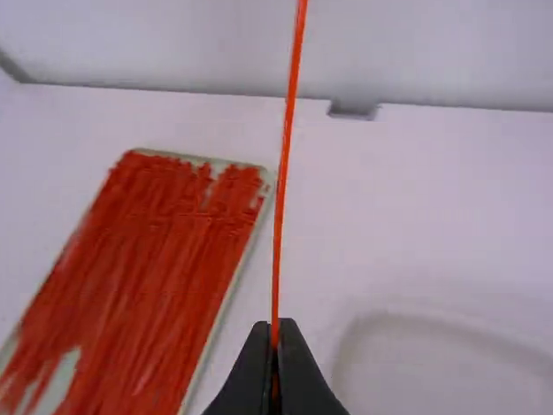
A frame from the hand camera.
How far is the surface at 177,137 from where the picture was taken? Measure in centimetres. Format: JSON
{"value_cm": 53.2}
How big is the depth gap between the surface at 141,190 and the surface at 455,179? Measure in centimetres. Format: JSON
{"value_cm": 10.2}
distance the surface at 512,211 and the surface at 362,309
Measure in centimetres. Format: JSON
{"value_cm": 18.1}
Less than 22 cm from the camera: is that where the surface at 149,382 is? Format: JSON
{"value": false}
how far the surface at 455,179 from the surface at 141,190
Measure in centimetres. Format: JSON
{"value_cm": 39.8}
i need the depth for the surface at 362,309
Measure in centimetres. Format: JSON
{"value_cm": 33.9}
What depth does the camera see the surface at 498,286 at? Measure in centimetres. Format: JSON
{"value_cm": 31.7}
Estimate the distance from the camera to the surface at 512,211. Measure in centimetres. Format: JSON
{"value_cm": 34.7}
